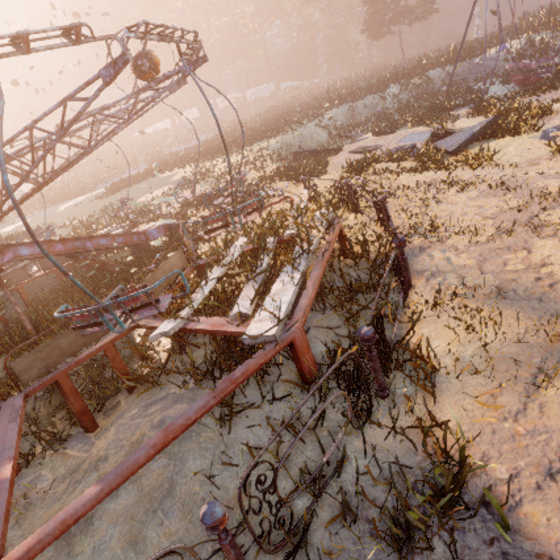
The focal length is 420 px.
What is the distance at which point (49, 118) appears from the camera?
5886 centimetres

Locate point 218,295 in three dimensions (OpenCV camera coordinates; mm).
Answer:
(-1010, 238, 6757)

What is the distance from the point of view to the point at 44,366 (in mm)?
5146

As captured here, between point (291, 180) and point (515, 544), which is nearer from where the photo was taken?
point (515, 544)

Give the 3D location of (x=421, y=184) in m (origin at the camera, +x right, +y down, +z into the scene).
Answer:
(3.09, -2.12, 9.48)

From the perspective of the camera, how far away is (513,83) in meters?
17.7

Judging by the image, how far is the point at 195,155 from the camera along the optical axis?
2737 centimetres

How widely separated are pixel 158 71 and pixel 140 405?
4.98 metres

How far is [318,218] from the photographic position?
278 inches

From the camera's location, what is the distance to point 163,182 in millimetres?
23244

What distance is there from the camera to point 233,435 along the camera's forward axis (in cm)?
436

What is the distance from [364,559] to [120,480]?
1886 mm

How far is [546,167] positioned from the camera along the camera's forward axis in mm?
8862

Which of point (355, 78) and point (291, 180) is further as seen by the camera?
point (355, 78)

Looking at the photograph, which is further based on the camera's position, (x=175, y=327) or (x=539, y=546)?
(x=175, y=327)

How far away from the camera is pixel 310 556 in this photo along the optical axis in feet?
10.5

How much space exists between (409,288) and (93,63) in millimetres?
63254

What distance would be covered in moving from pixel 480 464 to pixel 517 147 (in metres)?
9.94

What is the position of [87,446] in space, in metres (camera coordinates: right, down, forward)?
(-2.53, 2.16, 5.40)

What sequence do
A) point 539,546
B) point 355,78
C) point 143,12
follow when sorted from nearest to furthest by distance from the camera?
point 539,546 → point 355,78 → point 143,12

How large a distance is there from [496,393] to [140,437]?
369cm

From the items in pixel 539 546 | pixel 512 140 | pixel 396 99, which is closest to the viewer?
pixel 539 546

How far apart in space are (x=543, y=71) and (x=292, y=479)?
823 inches
